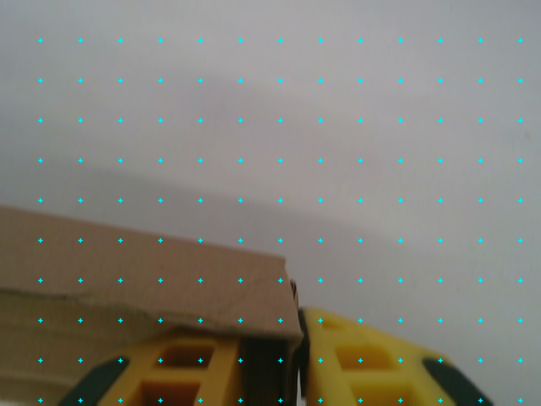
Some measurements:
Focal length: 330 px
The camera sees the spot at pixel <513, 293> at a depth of 215 mm.
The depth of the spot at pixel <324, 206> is 234 mm.
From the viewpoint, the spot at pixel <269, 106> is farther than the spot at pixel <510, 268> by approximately 51 mm.
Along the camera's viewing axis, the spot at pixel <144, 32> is 305 mm out.
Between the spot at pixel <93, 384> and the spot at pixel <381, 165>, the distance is 237 mm.
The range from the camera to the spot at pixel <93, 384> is 56 mm.
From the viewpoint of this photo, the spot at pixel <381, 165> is 255 mm away.
